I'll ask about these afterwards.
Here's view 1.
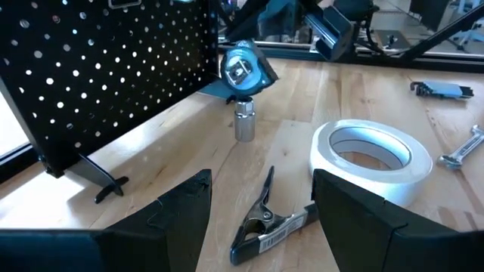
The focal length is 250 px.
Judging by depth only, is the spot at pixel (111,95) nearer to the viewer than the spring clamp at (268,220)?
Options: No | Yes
No
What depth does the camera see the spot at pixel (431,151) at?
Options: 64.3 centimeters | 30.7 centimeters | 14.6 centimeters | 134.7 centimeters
30.7 centimeters
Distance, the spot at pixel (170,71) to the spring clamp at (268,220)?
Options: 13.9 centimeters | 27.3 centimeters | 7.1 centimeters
27.3 centimeters
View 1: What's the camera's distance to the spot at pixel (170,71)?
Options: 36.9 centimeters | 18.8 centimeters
36.9 centimeters
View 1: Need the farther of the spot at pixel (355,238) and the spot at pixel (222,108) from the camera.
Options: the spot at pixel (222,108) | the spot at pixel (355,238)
the spot at pixel (222,108)
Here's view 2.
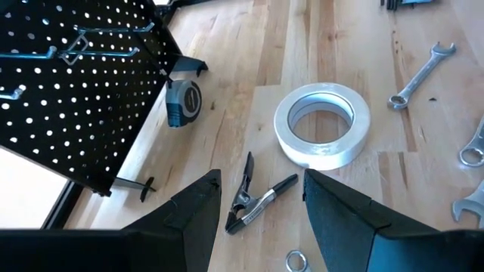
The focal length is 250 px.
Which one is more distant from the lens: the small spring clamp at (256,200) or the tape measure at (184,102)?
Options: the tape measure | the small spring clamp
the tape measure
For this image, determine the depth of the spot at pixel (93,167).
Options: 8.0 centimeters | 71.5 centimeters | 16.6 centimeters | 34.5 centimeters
34.5 centimeters
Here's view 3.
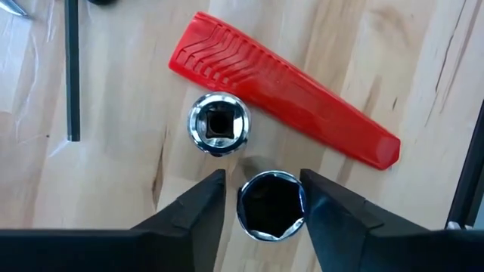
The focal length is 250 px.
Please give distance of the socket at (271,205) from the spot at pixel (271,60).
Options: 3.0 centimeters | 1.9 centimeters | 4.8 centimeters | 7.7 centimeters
7.7 centimeters
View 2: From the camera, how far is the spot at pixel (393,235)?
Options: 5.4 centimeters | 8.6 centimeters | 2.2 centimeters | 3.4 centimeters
5.4 centimeters
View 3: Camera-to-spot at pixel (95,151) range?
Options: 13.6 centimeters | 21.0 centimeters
13.6 centimeters
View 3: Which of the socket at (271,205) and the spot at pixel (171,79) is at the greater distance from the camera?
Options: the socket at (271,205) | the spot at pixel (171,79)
the spot at pixel (171,79)
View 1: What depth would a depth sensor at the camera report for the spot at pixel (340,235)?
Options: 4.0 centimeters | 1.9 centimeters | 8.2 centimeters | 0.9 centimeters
8.2 centimeters
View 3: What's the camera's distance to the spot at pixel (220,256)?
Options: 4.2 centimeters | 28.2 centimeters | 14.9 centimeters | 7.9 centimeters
14.9 centimeters
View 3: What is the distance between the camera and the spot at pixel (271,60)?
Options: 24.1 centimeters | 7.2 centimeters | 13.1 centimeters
13.1 centimeters
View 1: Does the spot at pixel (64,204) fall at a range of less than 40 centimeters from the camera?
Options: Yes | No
Yes
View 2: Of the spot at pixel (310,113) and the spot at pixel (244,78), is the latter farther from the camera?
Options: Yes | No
Yes
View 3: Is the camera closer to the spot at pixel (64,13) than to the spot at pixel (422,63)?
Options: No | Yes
Yes
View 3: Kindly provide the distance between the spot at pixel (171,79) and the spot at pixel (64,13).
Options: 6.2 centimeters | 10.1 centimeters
6.2 centimeters
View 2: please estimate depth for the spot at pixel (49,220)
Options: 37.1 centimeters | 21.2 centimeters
37.1 centimeters
